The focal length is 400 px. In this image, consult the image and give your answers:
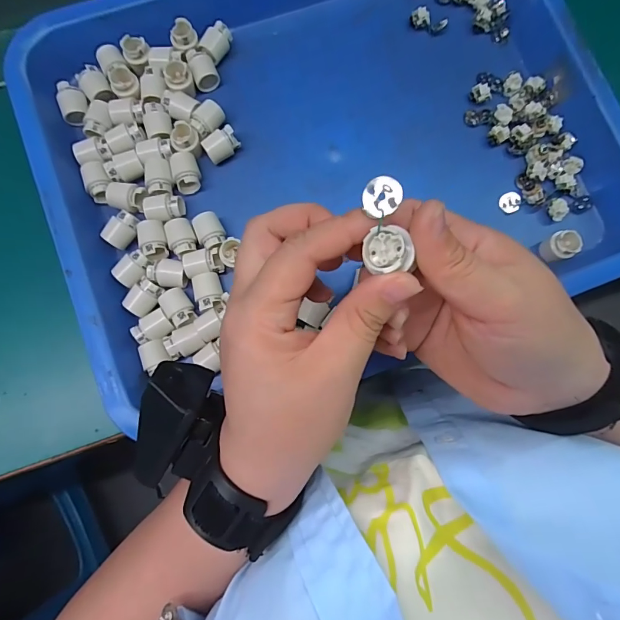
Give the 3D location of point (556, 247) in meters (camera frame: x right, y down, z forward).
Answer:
(0.190, -0.048, 0.312)

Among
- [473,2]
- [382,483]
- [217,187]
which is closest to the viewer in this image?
[382,483]

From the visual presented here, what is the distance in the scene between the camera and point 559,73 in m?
0.336

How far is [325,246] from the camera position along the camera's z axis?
0.159m

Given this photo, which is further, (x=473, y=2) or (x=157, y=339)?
(x=473, y=2)

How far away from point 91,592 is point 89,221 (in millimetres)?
242

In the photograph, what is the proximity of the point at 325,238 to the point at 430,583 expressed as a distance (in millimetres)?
147

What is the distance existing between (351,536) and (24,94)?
0.366 meters

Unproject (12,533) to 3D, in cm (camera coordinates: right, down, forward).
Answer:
(-61.9, 46.5, 84.1)

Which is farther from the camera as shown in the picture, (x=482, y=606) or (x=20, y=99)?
(x=20, y=99)

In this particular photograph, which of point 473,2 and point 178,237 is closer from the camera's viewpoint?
point 178,237

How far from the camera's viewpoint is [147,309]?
0.302m

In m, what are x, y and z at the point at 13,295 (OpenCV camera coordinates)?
(-0.521, -0.025, 0.710)

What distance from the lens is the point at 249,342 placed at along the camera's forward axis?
15.9 cm

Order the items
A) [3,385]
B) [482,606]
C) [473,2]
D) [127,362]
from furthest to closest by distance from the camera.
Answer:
[3,385] → [473,2] → [127,362] → [482,606]

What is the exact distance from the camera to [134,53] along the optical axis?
32.3 centimetres

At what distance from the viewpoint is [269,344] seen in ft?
0.523

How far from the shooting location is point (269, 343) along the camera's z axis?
0.159 m

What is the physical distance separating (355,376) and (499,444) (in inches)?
3.67

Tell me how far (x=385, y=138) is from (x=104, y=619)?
376 mm

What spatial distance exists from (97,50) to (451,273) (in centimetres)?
34.2

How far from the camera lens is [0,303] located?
0.685 metres

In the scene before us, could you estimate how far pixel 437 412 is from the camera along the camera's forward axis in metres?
0.268
